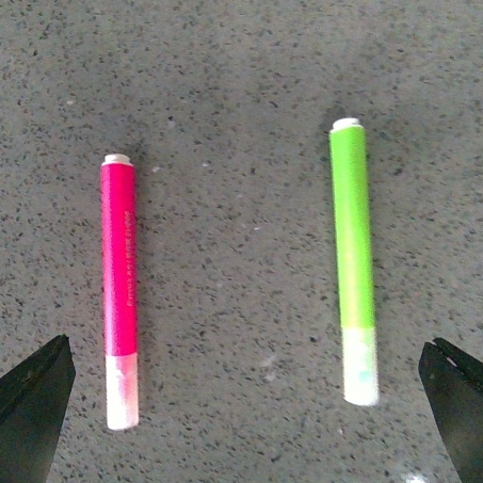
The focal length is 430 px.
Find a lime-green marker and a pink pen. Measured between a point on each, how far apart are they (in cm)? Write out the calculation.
Lime-green marker: pixel (347, 137), depth: about 19.1 cm
Pink pen: pixel (116, 168), depth: about 20.3 cm
Difference in the image plane: about 10.7 cm
Depth difference = 20.3 - 19.1 = 1.2 cm
Total distance = sqrt(difference in the image plane^2 + depth difference^2) = sqrt(10.7^2 + 1.2^2) = 10.8 cm
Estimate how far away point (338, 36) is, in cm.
20.5
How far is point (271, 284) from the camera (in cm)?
20.5
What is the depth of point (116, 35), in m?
0.219
